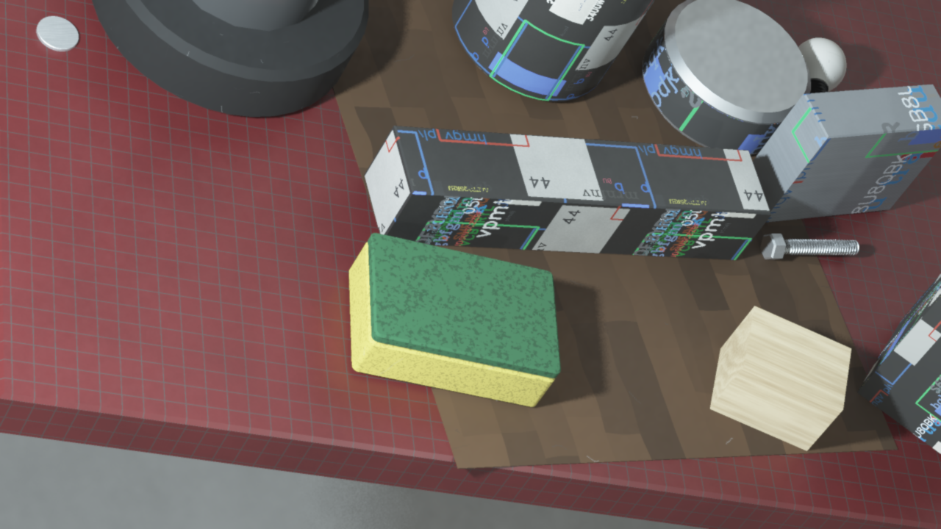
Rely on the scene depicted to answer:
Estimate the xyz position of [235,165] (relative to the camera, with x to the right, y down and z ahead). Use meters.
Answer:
(-0.111, -0.047, 1.418)

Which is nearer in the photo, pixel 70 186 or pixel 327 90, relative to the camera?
pixel 70 186

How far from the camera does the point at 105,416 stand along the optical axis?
51.46 inches

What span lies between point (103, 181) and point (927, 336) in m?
0.403

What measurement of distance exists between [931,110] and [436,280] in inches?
11.96

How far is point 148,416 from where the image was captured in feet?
4.304

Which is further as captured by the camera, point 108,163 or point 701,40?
point 701,40

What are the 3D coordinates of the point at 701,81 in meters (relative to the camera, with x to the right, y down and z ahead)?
(0.118, -0.093, 1.530)

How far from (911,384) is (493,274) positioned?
0.739 feet

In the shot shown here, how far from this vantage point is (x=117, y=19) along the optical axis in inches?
55.84

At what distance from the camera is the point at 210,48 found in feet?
4.617

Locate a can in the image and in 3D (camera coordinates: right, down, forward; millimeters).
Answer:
(724, 73), at (131, -98, 1541)

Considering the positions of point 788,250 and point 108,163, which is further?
point 788,250

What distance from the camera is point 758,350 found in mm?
1429

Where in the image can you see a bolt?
(806, 247)

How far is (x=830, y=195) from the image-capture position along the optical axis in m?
1.541

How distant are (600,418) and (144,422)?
228 millimetres

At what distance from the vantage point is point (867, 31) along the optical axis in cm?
166.4

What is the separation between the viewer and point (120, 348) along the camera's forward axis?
4.352 ft
